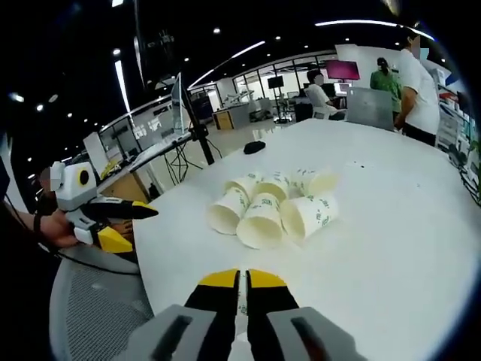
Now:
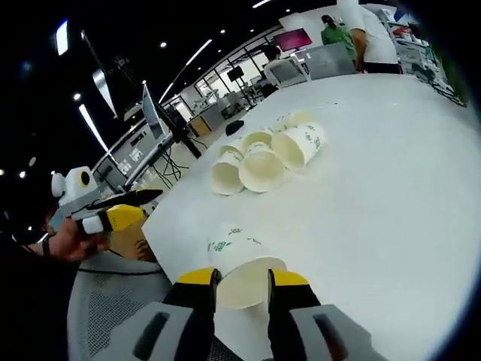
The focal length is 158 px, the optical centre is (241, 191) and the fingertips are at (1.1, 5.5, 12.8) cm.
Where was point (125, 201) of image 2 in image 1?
[119, 213]
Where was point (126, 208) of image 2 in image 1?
[116, 238]
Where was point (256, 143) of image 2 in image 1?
[266, 195]
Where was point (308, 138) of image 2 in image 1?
[317, 217]
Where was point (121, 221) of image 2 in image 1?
[109, 246]
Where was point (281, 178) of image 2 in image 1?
[277, 242]
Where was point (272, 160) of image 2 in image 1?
[273, 227]
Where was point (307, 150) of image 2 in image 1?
[312, 227]
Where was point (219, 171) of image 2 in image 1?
[222, 211]
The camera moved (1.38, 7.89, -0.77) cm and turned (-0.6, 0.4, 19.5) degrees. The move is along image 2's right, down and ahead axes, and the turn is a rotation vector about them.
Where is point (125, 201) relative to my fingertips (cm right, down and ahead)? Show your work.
Same point in image 1: (119, 213)
Lens distortion: too large to triangulate
Depth ≈ 20.6 cm
Right of the camera ≈ -18.7 cm
Down from the camera ≈ 1.6 cm
Offset = (right, down, depth) - fingertips = (-18.7, 1.6, 20.6) - (1.1, 5.5, 12.8) = (-19.8, -3.9, 7.8) cm
Is that point where the fingertips would close? no
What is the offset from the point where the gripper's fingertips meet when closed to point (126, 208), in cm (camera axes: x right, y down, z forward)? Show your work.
Same point in image 1: (116, 238)
Lens distortion: too large to triangulate
Depth ≈ 14.3 cm
Right of the camera ≈ -12.9 cm
Down from the camera ≈ 1.9 cm
Offset = (right, down, depth) - fingertips = (-12.9, 1.9, 14.3) - (1.1, 5.5, 12.8) = (-14.0, -3.6, 1.5) cm
Is that point where the fingertips would close? no
